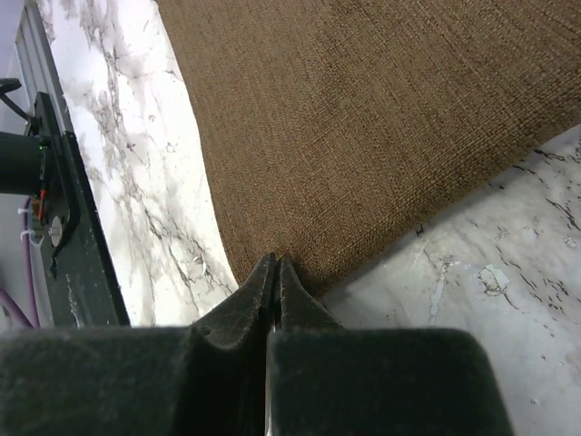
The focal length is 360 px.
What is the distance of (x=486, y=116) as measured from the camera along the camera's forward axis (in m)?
0.10

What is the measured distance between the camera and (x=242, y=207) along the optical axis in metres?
0.18

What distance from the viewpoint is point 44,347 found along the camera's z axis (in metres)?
0.03

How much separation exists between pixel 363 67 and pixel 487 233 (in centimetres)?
7.3

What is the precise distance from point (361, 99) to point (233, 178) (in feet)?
0.26

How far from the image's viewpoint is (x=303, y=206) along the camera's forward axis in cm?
14.9

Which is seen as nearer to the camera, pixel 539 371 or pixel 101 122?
pixel 539 371

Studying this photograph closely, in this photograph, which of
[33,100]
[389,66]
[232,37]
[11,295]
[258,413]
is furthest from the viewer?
[11,295]

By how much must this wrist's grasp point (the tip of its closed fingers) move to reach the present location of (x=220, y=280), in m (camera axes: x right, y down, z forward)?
(-0.033, 0.012, 0.040)

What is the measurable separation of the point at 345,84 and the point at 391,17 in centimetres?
2.7

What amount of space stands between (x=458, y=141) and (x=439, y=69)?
0.03m

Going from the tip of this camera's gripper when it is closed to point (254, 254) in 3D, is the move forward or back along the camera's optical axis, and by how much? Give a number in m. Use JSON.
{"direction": "forward", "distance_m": 0.019}

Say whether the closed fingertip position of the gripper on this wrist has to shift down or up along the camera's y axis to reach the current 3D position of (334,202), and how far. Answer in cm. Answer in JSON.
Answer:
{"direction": "up", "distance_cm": 2.7}

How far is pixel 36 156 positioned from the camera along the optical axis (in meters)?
0.36

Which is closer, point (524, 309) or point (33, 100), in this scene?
point (524, 309)

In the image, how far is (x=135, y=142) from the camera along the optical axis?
0.851 ft

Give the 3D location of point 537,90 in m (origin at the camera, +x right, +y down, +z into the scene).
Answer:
(0.065, -0.035, 0.093)

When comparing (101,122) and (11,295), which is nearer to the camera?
(101,122)

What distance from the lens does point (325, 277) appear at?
0.459 feet

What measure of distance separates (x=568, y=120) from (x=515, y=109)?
13 mm

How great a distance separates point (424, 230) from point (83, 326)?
0.31m

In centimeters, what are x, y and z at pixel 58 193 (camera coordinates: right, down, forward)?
(-23.1, -2.6, 34.7)

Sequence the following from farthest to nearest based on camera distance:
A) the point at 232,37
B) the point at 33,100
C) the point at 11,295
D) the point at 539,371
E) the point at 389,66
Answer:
the point at 11,295, the point at 33,100, the point at 232,37, the point at 389,66, the point at 539,371

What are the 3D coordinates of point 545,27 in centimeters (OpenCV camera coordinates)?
(6.6, -5.1, 9.3)

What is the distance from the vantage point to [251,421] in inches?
2.69

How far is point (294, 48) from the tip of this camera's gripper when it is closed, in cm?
9.6

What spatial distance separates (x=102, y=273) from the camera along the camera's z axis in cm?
29.7
